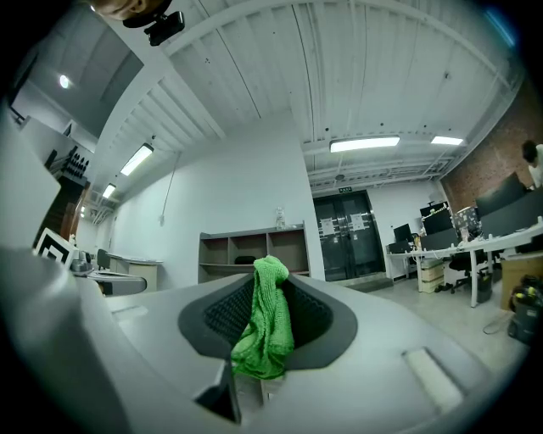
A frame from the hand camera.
viewer distance to the spot at pixel (369, 164) = 227.9 cm
the spot at pixel (303, 242) z-depth = 90.6 cm
measured depth of the spot at pixel (241, 205) = 115.2 cm
farthest of the spot at pixel (254, 207) and the spot at pixel (153, 197) = the spot at pixel (153, 197)
